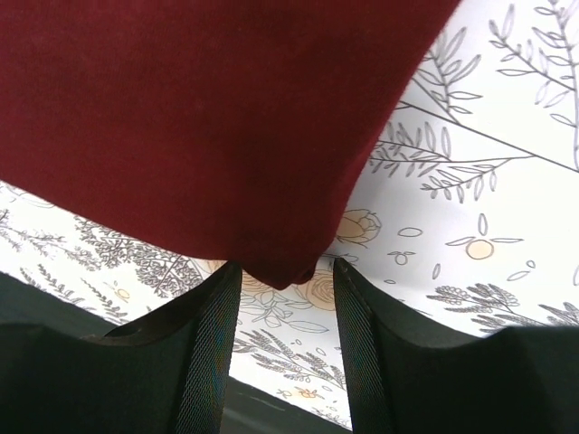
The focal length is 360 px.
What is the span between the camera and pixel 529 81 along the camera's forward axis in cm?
9.5

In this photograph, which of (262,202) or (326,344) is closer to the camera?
(262,202)

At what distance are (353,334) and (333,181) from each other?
1.98 inches

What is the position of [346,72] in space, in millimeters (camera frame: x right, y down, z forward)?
(16, -42, 100)

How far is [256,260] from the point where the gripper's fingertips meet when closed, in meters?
0.013

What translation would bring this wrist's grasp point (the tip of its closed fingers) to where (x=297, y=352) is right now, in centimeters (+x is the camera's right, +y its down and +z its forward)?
(0.5, 5.4, 4.8)

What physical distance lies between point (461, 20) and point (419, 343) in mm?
81

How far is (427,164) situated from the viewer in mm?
115

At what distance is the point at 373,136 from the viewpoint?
11.1 cm

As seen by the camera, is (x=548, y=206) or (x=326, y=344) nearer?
(x=548, y=206)

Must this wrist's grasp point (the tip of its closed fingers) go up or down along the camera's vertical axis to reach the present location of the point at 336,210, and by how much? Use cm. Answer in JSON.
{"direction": "up", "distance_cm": 2.3}

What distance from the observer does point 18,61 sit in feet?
0.392

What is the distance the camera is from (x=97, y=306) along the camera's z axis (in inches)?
8.80

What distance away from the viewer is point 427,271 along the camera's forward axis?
141mm

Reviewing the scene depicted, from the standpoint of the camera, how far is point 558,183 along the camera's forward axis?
0.355ft

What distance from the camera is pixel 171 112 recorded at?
119mm

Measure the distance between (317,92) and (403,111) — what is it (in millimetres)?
27

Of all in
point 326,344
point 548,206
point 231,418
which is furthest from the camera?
point 231,418

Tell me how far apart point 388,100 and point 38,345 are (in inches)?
3.91

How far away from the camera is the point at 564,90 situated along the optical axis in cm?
9.4

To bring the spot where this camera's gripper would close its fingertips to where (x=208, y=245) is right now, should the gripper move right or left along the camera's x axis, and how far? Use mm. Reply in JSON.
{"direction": "left", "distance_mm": 33}

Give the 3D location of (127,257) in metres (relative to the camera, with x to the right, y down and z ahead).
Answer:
(-0.085, 0.019, 0.186)

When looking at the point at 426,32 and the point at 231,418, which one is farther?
the point at 231,418

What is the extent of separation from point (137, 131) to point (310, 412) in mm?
205

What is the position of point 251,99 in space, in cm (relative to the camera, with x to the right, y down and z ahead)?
(-1.2, -3.8, 11.0)

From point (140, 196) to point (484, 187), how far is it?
12.7cm

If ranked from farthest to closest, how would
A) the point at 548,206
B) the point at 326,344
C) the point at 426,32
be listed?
the point at 326,344, the point at 548,206, the point at 426,32
